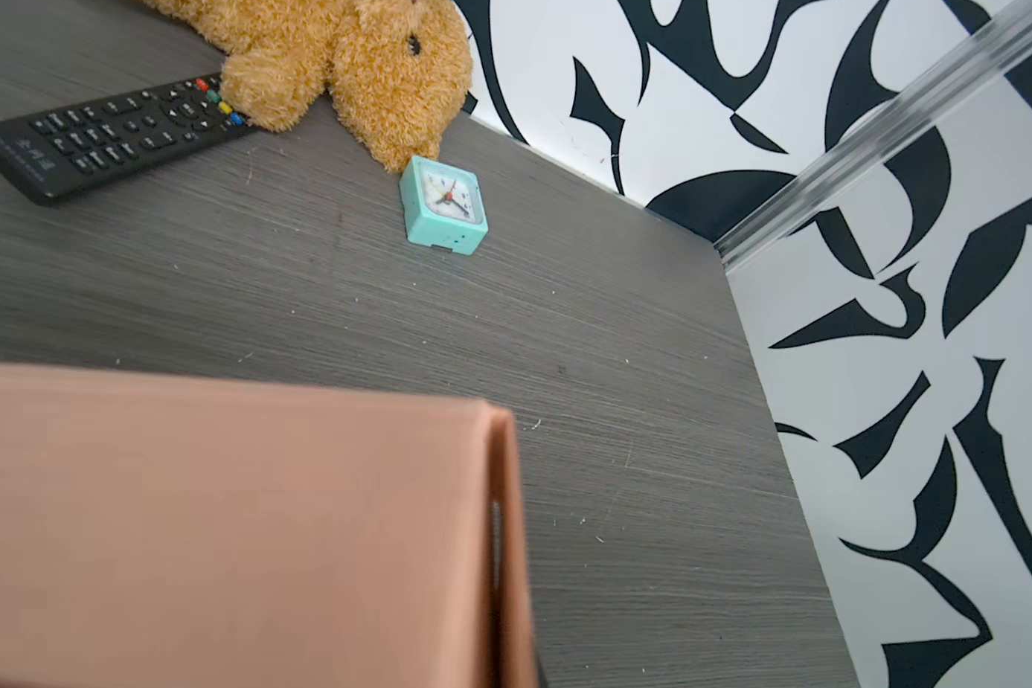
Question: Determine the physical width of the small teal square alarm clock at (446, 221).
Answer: 6.6 centimeters

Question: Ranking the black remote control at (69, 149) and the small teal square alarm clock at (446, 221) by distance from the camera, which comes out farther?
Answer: the small teal square alarm clock

